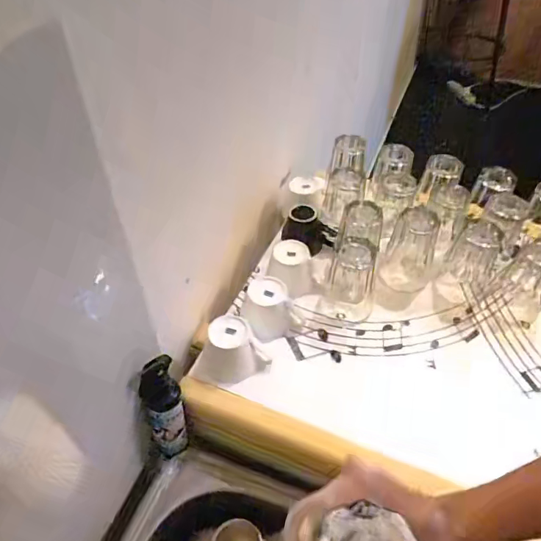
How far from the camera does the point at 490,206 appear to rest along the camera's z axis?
2.519 feet

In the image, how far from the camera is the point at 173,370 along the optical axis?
29.77 inches

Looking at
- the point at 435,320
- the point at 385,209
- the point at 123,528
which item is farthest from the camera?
the point at 385,209

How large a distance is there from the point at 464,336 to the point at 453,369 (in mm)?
69

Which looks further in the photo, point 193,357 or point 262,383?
point 193,357

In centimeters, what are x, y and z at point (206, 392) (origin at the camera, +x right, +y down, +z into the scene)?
(-9.2, 17.7, 66.6)

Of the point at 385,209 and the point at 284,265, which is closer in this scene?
the point at 284,265

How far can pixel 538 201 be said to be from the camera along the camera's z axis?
79.1 cm

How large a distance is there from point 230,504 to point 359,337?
1.025 feet

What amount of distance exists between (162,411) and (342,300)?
1.074 ft

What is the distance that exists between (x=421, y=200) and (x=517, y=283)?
0.230 m

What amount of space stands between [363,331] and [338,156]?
0.345m

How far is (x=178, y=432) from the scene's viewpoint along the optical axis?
2.154 feet

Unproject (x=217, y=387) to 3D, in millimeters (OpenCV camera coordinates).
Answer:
(-76, 169, 668)

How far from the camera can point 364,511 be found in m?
0.292

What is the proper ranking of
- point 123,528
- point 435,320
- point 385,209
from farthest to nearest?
point 385,209, point 435,320, point 123,528

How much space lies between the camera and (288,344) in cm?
72.0

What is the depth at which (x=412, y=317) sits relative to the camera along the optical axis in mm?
755

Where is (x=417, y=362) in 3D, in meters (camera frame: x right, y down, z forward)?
(0.222, 0.139, 0.699)

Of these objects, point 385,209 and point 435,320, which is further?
point 385,209

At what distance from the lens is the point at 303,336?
2.396 ft

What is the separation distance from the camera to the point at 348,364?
2.295ft

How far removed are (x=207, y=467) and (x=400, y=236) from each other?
1.556ft
